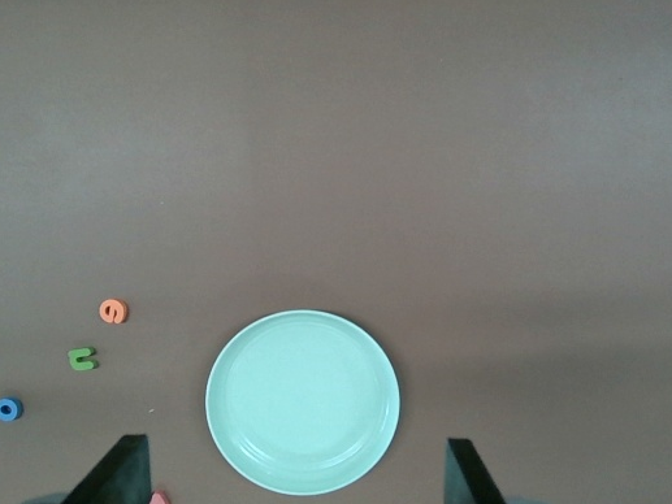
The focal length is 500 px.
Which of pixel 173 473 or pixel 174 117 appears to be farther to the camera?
pixel 173 473

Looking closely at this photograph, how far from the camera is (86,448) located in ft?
1.768

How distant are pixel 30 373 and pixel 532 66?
0.611 meters

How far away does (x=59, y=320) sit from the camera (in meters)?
0.526

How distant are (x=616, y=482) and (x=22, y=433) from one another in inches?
25.69

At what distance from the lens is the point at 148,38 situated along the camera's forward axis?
0.501m

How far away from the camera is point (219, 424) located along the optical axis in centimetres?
51.5

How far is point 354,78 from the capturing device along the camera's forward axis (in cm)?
50.4

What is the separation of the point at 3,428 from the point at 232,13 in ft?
1.646

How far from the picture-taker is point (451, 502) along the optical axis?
0.136m

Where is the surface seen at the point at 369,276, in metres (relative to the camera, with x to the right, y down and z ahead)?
(0.035, 0.025, 0.521)

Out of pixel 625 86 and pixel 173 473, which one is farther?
pixel 173 473

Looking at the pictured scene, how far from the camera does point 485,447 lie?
537 mm

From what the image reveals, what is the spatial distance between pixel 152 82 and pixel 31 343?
30.3 centimetres

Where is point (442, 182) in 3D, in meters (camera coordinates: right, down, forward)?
(0.108, -0.070, 0.512)

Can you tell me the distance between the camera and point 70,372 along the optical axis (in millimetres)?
531

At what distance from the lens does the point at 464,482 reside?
0.122m

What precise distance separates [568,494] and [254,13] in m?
0.605

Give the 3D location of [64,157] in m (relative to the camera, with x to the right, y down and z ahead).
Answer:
(-0.277, -0.096, 0.511)

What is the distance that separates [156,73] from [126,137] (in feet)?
0.230
